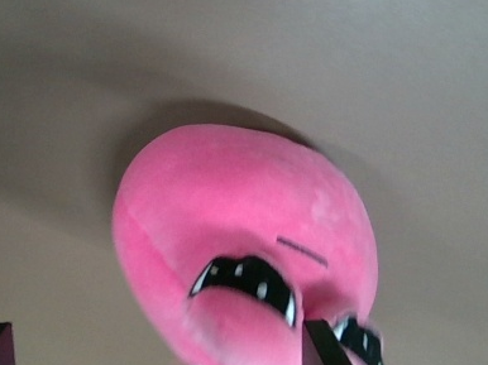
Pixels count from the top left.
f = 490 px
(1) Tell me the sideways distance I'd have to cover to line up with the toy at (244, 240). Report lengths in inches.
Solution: Roughly 1.5 inches right.
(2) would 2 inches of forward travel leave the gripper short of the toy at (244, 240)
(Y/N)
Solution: Y.
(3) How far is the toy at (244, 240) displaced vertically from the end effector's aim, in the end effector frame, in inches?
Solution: Go 0.2 inches up.
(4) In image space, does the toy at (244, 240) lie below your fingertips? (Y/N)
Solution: N.
